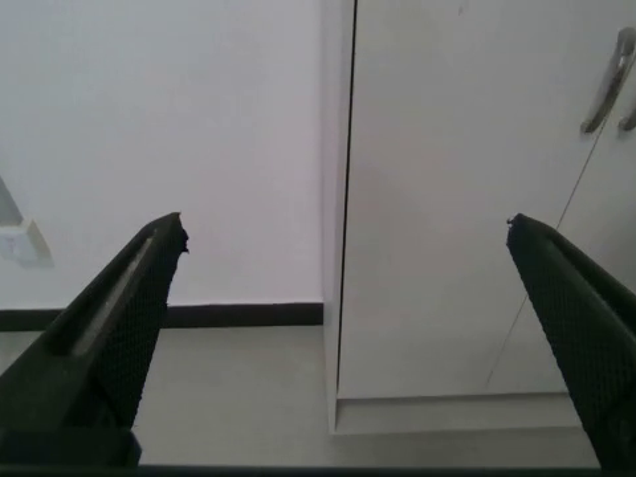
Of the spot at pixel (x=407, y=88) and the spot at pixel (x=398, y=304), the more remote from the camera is the spot at pixel (x=398, y=304).
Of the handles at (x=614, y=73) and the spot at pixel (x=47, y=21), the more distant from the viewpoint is the spot at pixel (x=47, y=21).
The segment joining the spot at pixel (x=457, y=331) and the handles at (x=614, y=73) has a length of 33.1 centimetres.
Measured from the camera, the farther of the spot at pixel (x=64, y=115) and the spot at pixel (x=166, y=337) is the spot at pixel (x=166, y=337).
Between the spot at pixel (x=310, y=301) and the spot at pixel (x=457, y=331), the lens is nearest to the spot at pixel (x=457, y=331).
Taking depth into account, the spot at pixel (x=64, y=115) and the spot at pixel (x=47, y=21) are 11.9 centimetres apart.
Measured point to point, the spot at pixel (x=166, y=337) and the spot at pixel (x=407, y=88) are 68.8 centimetres apart.
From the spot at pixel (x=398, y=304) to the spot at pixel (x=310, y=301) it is 34.8 centimetres.
